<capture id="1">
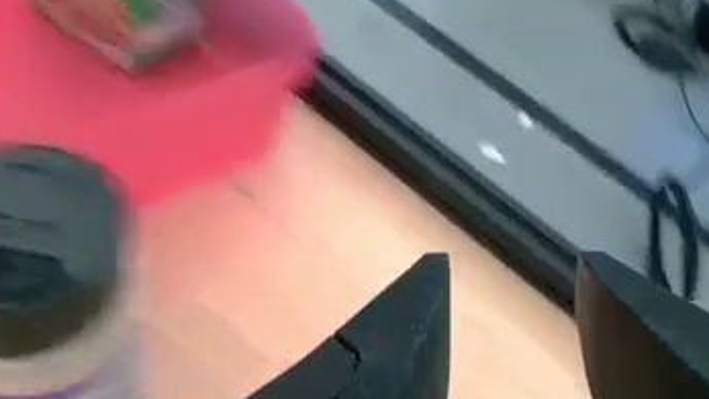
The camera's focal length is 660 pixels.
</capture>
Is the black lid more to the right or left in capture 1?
left
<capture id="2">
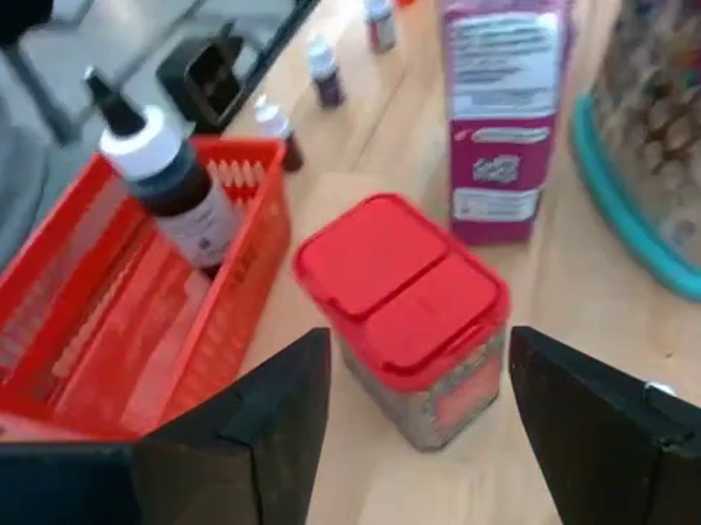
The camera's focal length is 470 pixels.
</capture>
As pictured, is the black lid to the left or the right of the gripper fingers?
left
